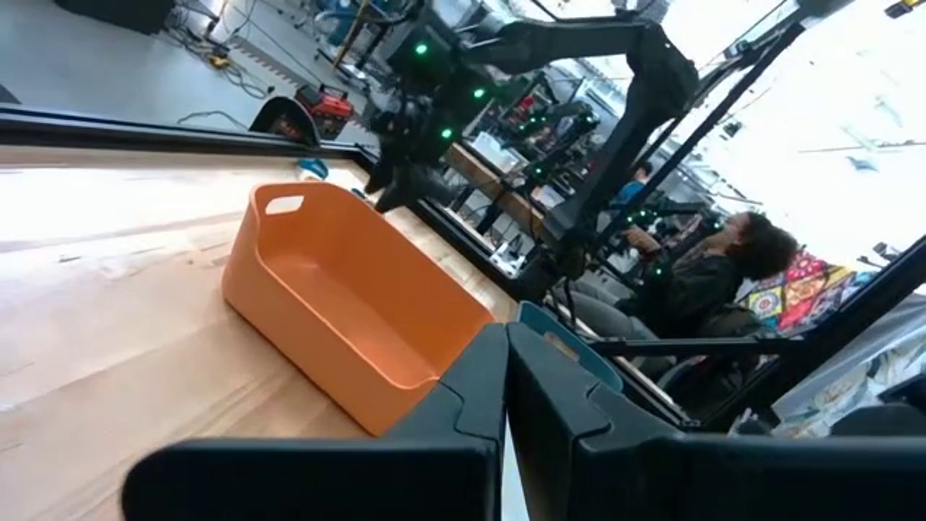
Must the end effector translate rightward to align with the orange basket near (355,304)?
a: Yes
b: No
=> b
Tell me the distance between the camera and the orange basket.
a: 24.1 cm
b: 43.3 cm
=> b
